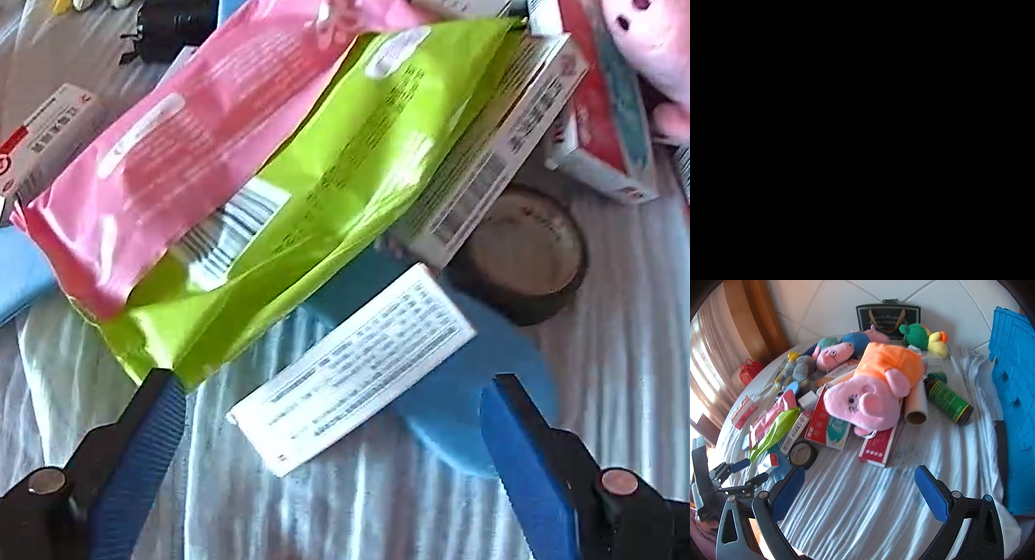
which one is more distant the tape roll at (523,255) or the pink packet at (205,121)

Of the tape roll at (523,255) and the pink packet at (205,121), the more remote from the camera is the tape roll.

which one is more distant point (462,4) or the white printed box at (354,368)

Of point (462,4) and the white printed box at (354,368), the more remote from the camera is point (462,4).

which one is more distant point (602,310) or the green packet at (330,189)

Of point (602,310) and the green packet at (330,189), the more remote from the camera is point (602,310).

which one is more distant point (536,215) or point (96,193)

Of point (536,215) and point (96,193), the more remote from the camera is point (536,215).

which one is more distant point (545,385) or point (602,479)

Of point (545,385) and point (602,479), the more remote from the camera is point (545,385).

How much distance separates the camera from point (175,115)? Answer in meters.

Point (175,115) sits 0.155 m from the camera.

What is the distance between the white printed box at (354,368) and the tape roll at (523,255), measured point to point? Answer in meters.

Taking depth into account, the white printed box at (354,368) and the tape roll at (523,255) are 0.085 m apart.

